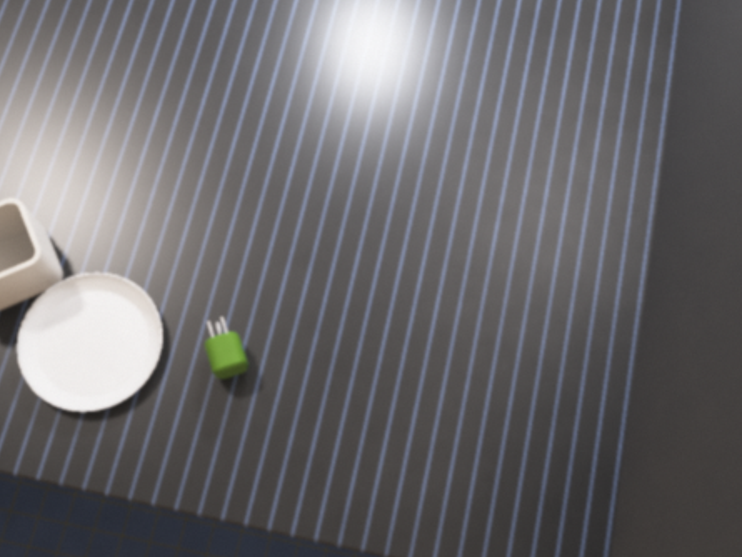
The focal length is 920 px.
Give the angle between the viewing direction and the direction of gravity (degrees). around 18°
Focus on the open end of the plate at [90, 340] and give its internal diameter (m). around 0.130 m
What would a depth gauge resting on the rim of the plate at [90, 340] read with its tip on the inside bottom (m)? around 0.010 m
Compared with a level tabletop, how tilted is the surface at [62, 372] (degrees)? around 0°
